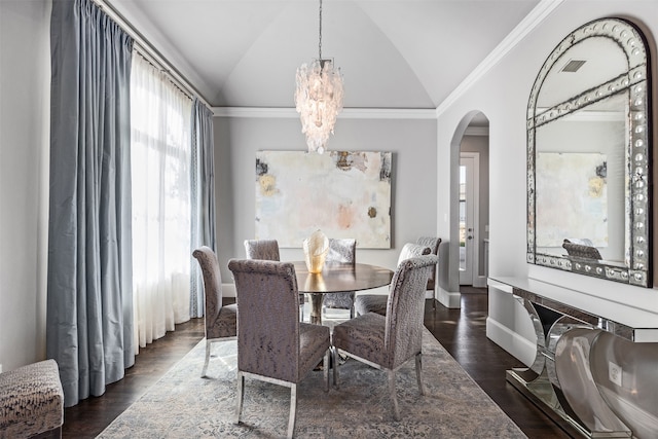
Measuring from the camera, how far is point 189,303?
419cm

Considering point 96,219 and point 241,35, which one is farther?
point 241,35

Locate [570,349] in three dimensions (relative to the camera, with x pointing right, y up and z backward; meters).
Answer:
(1.52, -0.82, -2.25)

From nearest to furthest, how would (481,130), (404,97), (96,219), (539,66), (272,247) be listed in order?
(96,219), (539,66), (272,247), (404,97), (481,130)

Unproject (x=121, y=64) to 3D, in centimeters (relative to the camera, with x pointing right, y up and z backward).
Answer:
(-160, 120, -273)

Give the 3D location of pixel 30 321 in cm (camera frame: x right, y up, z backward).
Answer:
(-175, -60, -208)

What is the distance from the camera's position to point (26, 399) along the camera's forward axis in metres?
1.38

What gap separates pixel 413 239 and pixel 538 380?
2.97m

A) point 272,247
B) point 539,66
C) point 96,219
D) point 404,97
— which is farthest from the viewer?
point 404,97

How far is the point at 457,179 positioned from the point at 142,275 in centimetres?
392

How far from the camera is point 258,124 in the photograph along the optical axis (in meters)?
5.24

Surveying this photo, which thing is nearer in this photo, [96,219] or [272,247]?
[96,219]

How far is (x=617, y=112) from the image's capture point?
2.03 m

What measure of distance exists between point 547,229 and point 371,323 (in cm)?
152

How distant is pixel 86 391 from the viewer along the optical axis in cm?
226

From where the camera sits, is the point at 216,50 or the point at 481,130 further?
the point at 481,130

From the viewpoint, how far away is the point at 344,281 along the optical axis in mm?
2555

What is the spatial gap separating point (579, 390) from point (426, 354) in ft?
3.83

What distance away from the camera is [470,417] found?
83.0 inches

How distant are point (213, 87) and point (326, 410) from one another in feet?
14.0

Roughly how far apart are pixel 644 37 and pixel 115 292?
3.58 m

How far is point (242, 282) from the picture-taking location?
6.40ft

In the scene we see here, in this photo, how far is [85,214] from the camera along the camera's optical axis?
2.29m
